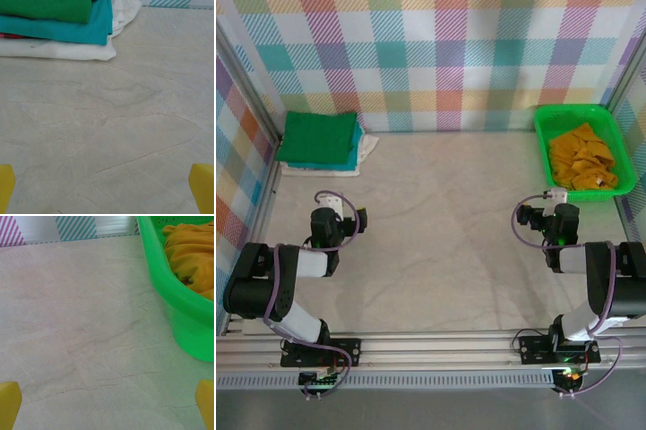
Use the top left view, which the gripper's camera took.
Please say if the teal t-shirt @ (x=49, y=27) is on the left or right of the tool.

left

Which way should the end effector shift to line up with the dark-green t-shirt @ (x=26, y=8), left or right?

left

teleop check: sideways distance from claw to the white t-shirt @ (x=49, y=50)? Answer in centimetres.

6.7 centimetres to the left

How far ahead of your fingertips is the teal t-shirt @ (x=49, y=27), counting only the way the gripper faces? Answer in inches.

6.7 inches

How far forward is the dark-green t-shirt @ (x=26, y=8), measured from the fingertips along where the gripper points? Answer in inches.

6.8 inches

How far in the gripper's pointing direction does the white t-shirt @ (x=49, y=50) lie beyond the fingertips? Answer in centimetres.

17.2 centimetres

